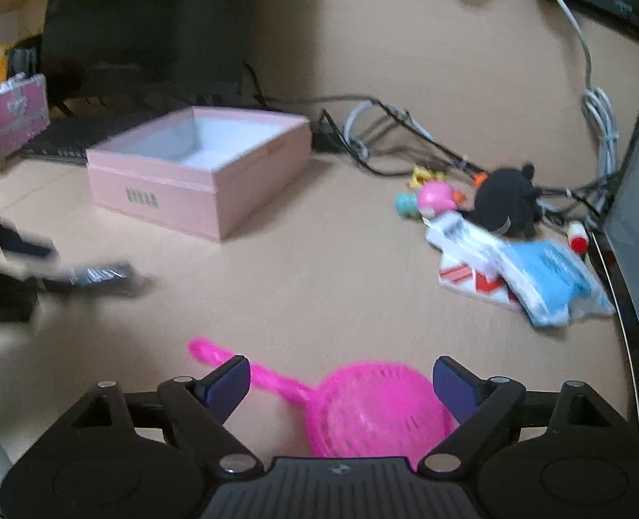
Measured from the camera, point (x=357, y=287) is 26.2 cm away.
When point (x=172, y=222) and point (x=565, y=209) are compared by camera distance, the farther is point (x=565, y=209).
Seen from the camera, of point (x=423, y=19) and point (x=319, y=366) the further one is point (x=423, y=19).
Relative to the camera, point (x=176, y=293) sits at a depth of 24.4 cm.
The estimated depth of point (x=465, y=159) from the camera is 42.5 cm.
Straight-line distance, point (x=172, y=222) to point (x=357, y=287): 18.3 cm.
